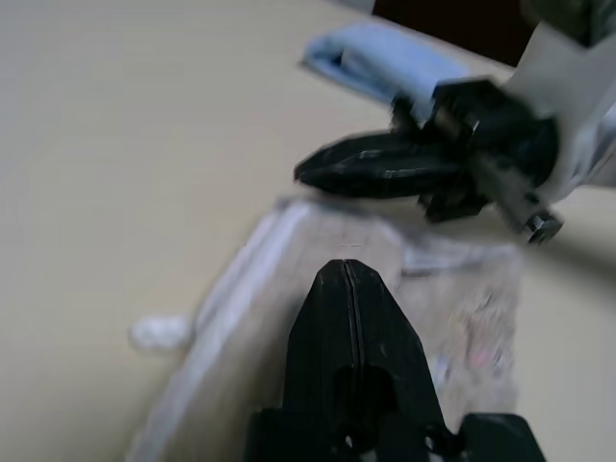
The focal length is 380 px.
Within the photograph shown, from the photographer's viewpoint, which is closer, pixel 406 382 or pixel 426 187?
pixel 406 382

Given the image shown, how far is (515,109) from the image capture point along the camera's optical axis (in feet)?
0.59

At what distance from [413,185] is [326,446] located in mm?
150

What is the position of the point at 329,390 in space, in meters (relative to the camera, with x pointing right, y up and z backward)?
(0.004, -0.030, -0.073)

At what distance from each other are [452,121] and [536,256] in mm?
144

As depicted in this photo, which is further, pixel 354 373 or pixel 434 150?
pixel 434 150

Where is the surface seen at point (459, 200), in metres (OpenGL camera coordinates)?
(0.080, 0.018, -0.201)

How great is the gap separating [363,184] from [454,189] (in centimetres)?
4.8

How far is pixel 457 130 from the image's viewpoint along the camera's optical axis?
0.18 m

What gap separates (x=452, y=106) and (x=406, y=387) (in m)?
0.15

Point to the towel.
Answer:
(463, 326)

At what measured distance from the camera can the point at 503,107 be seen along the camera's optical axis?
0.18 metres

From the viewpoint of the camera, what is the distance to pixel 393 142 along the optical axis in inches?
7.40

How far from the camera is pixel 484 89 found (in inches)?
7.44

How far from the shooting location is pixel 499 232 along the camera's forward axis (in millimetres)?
273

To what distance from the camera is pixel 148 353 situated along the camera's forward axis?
16.5cm

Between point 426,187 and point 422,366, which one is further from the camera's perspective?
point 426,187

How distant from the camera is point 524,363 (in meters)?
0.20
